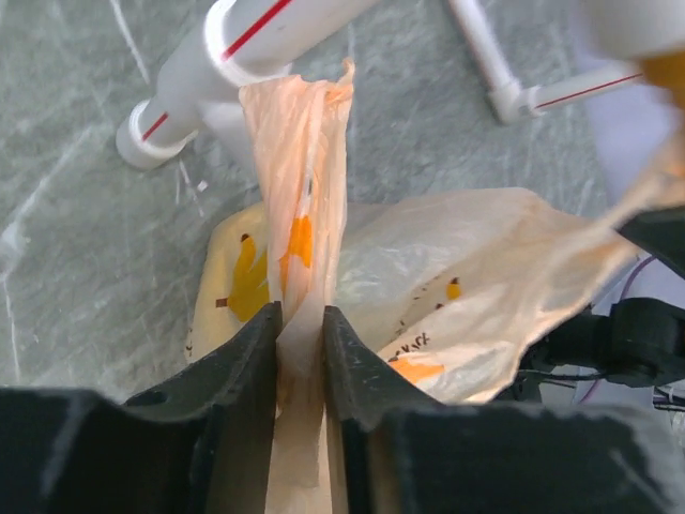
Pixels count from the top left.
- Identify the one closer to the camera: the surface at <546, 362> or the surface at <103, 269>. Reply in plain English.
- The surface at <103, 269> is closest.
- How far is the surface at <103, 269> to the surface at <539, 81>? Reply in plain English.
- roughly 568 millimeters
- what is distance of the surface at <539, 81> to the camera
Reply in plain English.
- 606 millimeters or so.
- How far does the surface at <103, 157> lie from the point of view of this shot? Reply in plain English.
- I'd estimate 285 millimeters.
